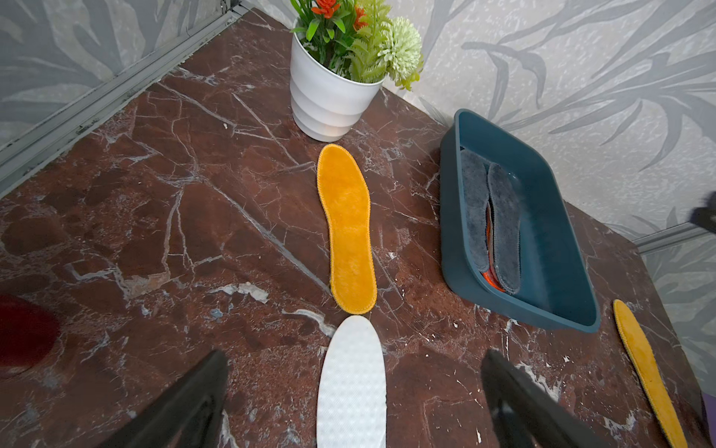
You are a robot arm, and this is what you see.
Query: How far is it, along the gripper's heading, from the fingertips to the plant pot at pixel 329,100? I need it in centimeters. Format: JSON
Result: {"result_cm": 28.4}
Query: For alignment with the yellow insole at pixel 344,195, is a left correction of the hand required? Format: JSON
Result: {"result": true}
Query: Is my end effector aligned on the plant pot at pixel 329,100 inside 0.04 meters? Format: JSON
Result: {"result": false}
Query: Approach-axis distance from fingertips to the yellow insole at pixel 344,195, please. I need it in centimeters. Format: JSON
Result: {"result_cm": 27.2}
